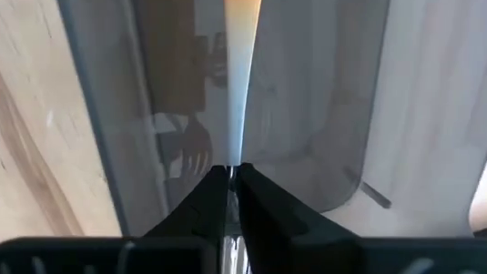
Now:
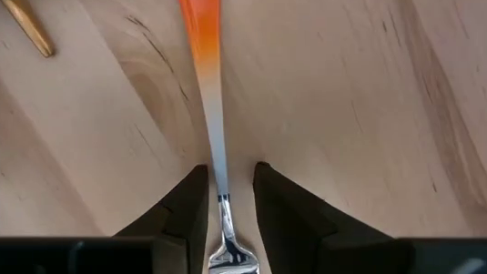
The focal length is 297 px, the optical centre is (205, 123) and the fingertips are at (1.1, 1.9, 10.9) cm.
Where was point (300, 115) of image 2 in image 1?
out of view
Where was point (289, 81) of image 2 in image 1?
out of view
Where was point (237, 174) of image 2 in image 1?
out of view
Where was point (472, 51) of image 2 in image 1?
[22, 64]
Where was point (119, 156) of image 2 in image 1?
out of view
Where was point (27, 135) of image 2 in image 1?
out of view
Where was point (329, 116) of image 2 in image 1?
out of view
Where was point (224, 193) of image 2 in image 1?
out of view
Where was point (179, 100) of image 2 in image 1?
out of view
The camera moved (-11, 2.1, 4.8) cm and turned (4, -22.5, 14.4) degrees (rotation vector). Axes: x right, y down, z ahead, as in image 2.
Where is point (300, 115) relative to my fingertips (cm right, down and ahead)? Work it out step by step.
In image 1: out of view, so can't triangulate
Depth ~ 10.2 cm
Right of the camera = (x - centre x) * depth / focal length = (300 - 205) * 10.2 / 297 = 3.3 cm
Down from the camera = (y - centre y) * depth / focal length = (115 - 123) * 10.2 / 297 = -0.3 cm
From the fingertips = (right, down, depth) - fingertips = (3.3, -0.3, 10.2) - (1.1, 1.9, 10.9) = (2.2, -2.2, -0.7) cm
Between the fingers? no
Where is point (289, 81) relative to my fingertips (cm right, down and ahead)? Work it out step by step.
In image 1: out of view, so can't triangulate
Depth ~ 9.9 cm
Right of the camera = (x - centre x) * depth / focal length = (289 - 205) * 9.9 / 297 = 2.8 cm
Down from the camera = (y - centre y) * depth / focal length = (81 - 123) * 9.9 / 297 = -1.4 cm
From the fingertips = (right, down, depth) - fingertips = (2.8, -1.4, 9.9) - (1.1, 1.9, 10.9) = (1.7, -3.3, -1.0) cm
Between the fingers? no
